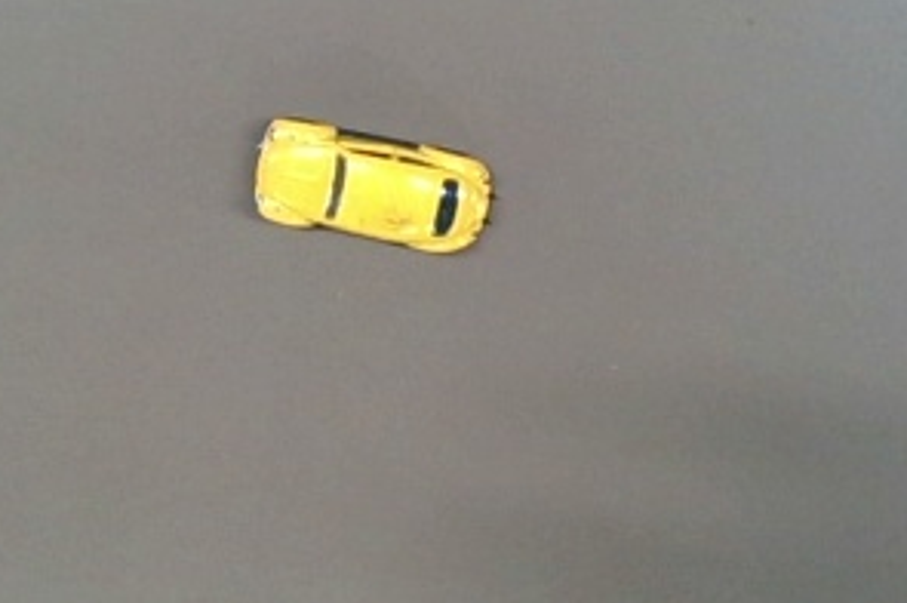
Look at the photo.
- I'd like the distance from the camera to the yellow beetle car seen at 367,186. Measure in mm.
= 515
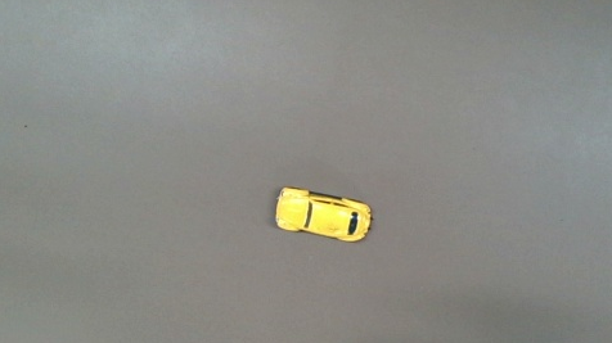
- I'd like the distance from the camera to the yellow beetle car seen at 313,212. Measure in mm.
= 537
